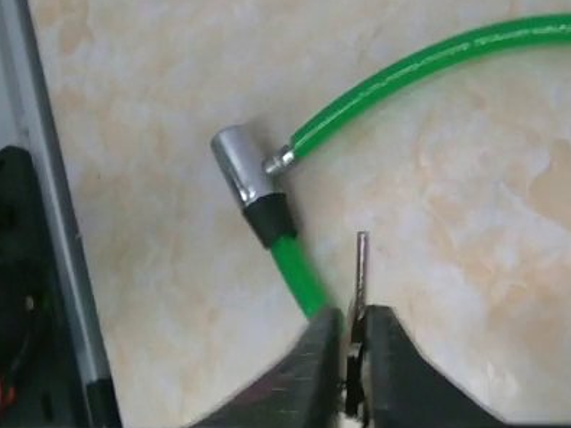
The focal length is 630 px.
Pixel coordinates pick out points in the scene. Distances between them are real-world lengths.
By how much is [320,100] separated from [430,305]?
11.1 cm

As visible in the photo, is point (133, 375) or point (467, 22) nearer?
point (467, 22)

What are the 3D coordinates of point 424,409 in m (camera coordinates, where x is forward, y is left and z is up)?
(0.081, -0.019, -0.026)

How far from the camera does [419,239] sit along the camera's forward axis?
260 millimetres

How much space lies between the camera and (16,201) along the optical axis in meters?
0.379

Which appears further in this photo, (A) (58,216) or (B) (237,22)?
(A) (58,216)

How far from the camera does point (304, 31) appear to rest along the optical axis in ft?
1.016

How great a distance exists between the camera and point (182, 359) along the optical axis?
0.314m

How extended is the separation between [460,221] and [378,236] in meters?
0.037

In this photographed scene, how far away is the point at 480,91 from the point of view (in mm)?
257

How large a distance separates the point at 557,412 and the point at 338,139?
0.150 metres

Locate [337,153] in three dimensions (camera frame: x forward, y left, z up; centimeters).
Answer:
(28.8, -2.5, 2.7)

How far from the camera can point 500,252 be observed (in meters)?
0.241

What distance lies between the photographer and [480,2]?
0.867 feet

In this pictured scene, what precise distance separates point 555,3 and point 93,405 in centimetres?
29.3

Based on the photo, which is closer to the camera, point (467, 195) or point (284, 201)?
point (467, 195)

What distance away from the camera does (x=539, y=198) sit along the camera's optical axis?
23.7 centimetres

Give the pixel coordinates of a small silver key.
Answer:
(362, 266)
